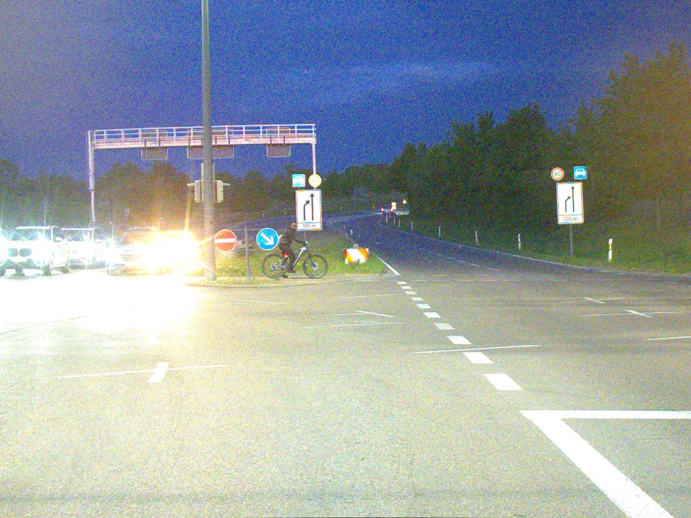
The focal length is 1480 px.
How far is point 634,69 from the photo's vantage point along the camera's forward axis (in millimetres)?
70552

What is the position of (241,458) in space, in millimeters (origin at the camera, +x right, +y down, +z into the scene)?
(-710, 1348, 10085)

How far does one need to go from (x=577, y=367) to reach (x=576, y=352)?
1.80 m

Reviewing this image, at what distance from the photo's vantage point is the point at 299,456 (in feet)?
32.9

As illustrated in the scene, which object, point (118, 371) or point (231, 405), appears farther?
point (118, 371)

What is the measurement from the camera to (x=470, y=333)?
22203 millimetres

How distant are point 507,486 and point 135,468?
7.89ft

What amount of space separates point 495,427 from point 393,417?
938 millimetres

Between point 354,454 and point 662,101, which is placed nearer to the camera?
point 354,454

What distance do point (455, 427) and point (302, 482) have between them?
113 inches

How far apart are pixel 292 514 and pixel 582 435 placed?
375 cm

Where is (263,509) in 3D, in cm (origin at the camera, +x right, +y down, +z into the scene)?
(-45, 137, 814)

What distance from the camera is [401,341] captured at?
20651 millimetres

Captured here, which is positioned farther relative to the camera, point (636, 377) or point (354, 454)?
point (636, 377)

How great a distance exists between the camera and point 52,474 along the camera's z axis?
30.5 ft

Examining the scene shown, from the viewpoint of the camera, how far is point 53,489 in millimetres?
8694

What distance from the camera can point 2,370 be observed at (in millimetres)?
16181

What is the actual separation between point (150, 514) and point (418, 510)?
145cm

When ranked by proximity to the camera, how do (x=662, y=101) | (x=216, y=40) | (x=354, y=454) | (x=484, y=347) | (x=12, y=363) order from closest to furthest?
(x=354, y=454)
(x=12, y=363)
(x=484, y=347)
(x=216, y=40)
(x=662, y=101)

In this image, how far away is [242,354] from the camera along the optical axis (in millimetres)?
18616

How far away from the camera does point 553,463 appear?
9.69 metres

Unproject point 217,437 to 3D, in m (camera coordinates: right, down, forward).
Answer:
(-0.94, 1.31, 10.91)

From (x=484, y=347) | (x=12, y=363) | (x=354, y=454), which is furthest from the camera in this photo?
(x=484, y=347)
